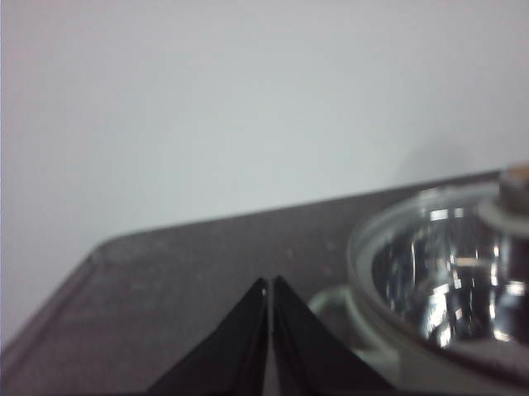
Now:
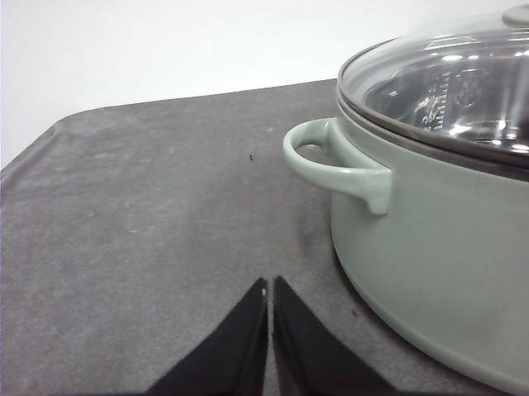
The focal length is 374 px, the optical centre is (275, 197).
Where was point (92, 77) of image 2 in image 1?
[129, 205]
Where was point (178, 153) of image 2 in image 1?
[207, 280]
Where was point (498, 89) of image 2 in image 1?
[489, 239]
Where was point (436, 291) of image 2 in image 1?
out of view
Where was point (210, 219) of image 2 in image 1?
hidden
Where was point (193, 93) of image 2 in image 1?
[217, 215]
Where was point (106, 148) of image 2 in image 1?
[140, 275]
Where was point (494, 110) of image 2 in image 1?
[488, 256]
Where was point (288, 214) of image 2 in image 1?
hidden
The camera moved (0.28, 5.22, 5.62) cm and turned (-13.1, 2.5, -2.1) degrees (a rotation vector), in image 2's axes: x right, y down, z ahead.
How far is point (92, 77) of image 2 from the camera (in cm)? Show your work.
Same point in image 1: (129, 205)
Lens distortion: small
Corrected for the turn = (129, 205) rotated by (13.1, -2.5, 2.1) degrees = (107, 112)
Disparity in y = 112 − 77 = 35 px
Pixels from centre = 112 − 197 = -85 px
Depth = (focal length × move down − pixels from centre × move ahead) / disparity = (374 × 5.22 − (-85) × 5.62) / 35 = (1952.28 − (-477.7)) / 35 = 2429.98 / 35 = 69.4 cm
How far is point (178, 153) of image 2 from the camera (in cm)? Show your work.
Same point in image 1: (207, 280)
Lens distortion: small
Corrected for the turn = (207, 280) rotated by (13.1, -2.5, 2.1) degrees = (190, 191)
Disparity in y = 191 − 153 = 38 px
Pixels from centre = 191 − 197 = -6 px
Depth = (focal length × move down − pixels from centre × move ahead) / disparity = (374 × 5.22 − (-6) × 5.62) / 38 = (1952.28 − (-33.72)) / 38 = 1986 / 38 = 52.3 cm
